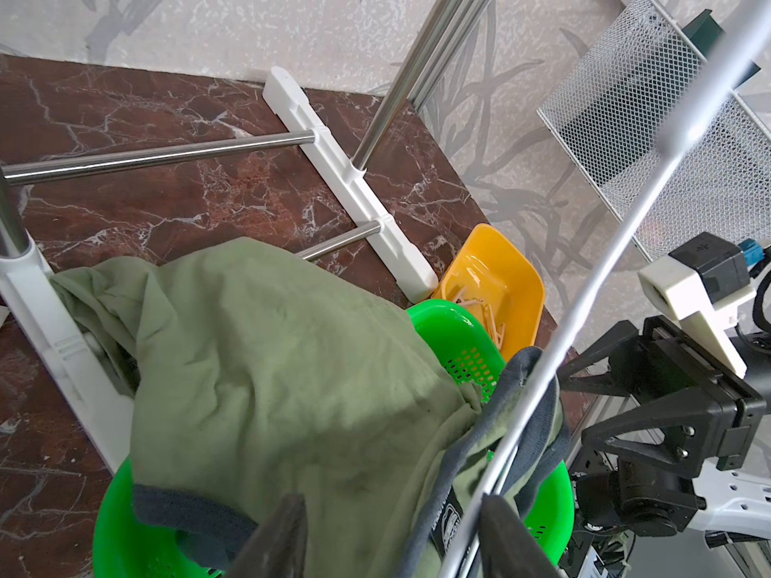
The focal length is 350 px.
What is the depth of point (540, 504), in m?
0.382
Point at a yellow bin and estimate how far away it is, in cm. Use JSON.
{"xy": [490, 281], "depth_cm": 64.1}
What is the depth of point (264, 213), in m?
0.453
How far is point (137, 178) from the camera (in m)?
0.384
